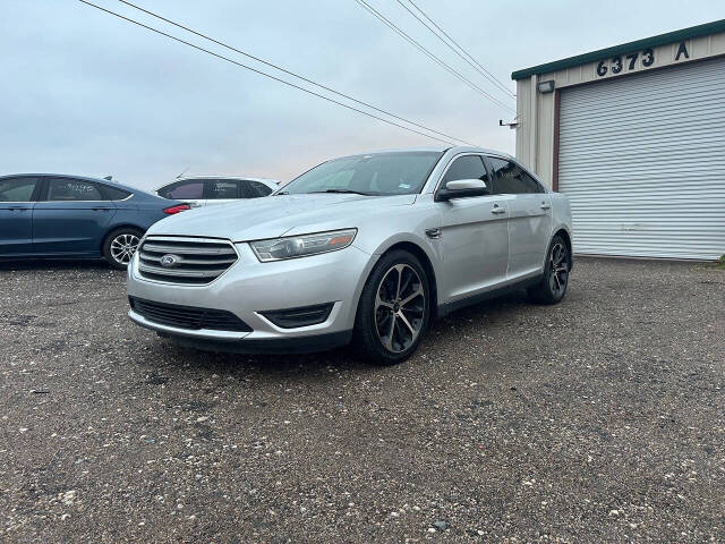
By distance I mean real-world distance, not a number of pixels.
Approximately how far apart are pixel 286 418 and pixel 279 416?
0.05 m

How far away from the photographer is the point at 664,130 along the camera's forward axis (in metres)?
10.9

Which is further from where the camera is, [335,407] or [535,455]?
[335,407]

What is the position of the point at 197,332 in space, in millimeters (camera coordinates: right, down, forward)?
(-991, 364, 3293)

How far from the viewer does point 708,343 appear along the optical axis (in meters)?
4.38

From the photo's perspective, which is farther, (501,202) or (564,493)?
(501,202)

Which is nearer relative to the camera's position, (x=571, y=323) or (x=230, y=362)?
(x=230, y=362)

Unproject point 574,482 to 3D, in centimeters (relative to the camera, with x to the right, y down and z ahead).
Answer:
(90, 89, 232)

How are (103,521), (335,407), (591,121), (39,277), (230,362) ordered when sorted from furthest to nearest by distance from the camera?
(591,121), (39,277), (230,362), (335,407), (103,521)

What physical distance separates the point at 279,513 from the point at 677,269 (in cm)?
945

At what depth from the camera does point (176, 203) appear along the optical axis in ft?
27.7

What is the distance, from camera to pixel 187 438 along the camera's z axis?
273cm

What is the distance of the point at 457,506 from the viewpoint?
216 cm

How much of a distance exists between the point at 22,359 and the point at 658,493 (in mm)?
4054

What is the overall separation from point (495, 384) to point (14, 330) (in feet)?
13.5

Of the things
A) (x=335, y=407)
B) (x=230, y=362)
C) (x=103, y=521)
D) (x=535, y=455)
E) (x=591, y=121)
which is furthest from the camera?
(x=591, y=121)

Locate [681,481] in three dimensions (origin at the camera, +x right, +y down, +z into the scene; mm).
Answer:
(1358, 890, 2332)

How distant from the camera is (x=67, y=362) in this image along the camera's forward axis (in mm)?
3900

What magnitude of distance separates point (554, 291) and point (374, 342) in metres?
3.12

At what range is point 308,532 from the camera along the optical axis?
2004 mm

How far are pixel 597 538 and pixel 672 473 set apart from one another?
68cm

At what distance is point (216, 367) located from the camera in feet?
12.1

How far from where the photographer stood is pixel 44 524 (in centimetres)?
204
